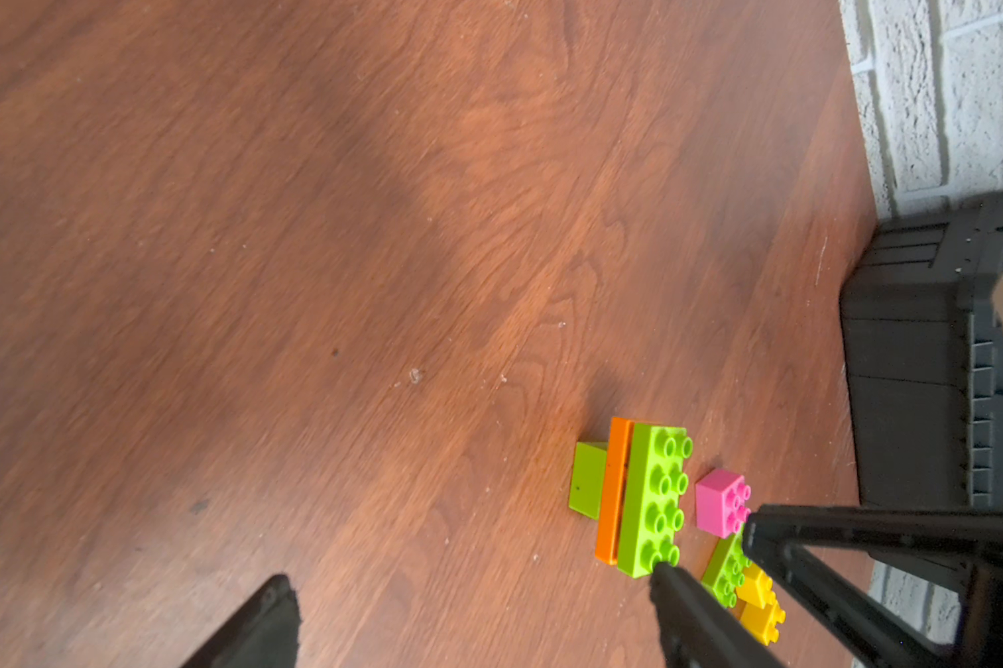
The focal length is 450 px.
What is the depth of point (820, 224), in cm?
41.7
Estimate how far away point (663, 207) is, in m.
0.265
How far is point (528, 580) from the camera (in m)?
0.215
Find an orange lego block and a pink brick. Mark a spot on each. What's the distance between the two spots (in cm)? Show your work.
Orange lego block: pixel (620, 426), depth ≈ 21.3 cm
Pink brick: pixel (722, 492), depth ≈ 29.3 cm
Offset across the image ≈ 10.8 cm
Depth offset = 29.3 − 21.3 = 8.0 cm
Straight-line distance = √(offset across the image² + depth offset²) = √(10.8² + 8.0²) = 13.4 cm
